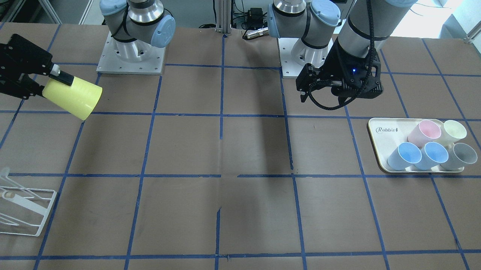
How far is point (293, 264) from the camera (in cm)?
73.3
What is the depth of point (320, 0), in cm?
95.0
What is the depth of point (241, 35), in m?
1.182
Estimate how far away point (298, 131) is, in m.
0.950
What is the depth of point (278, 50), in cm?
114.6
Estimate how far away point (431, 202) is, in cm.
84.0
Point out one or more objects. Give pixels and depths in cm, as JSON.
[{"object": "silver cylindrical connector", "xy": [261, 32], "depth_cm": 117.0}, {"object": "grey plastic cup", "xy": [459, 155], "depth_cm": 87.9}, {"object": "pink plastic cup", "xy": [426, 131], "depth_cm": 92.2}, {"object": "cream rabbit tray", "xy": [386, 134], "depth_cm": 95.4}, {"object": "white wire cup rack", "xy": [23, 212], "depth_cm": 75.8}, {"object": "pale yellow plastic cup", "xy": [451, 131], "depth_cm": 92.2}]
